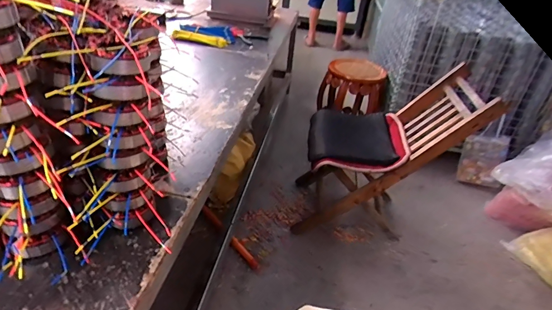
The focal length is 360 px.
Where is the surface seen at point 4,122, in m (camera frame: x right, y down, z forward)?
(-0.351, -0.041, 0.467)

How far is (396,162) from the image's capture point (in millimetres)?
1180

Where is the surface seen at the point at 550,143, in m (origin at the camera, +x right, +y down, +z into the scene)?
(1.047, -0.046, 1.377)

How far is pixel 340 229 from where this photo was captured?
139.2 cm

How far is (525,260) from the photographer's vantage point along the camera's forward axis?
1.31m

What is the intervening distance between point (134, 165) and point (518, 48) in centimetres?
146.0

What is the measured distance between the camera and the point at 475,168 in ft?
5.38

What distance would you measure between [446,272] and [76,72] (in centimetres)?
129.3

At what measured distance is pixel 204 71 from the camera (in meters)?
1.26

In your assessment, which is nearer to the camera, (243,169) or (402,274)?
(402,274)

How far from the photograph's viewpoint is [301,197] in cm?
152.7

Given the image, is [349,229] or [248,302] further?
[349,229]

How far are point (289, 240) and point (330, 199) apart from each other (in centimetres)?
26.3

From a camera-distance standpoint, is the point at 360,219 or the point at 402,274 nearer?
the point at 402,274

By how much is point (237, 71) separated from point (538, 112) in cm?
136.6

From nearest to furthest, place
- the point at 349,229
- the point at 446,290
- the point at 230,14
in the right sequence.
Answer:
the point at 446,290
the point at 349,229
the point at 230,14

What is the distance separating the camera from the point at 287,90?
2.13 meters

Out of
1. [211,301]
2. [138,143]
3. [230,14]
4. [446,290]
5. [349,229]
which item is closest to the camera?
[138,143]

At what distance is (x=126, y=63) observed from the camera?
0.52 metres

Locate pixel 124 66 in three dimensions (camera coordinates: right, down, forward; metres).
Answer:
(-0.220, -0.128, 0.523)

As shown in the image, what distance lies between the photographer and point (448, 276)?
1.27 m

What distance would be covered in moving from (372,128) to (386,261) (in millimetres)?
484

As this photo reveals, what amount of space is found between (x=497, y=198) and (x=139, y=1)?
1.96m
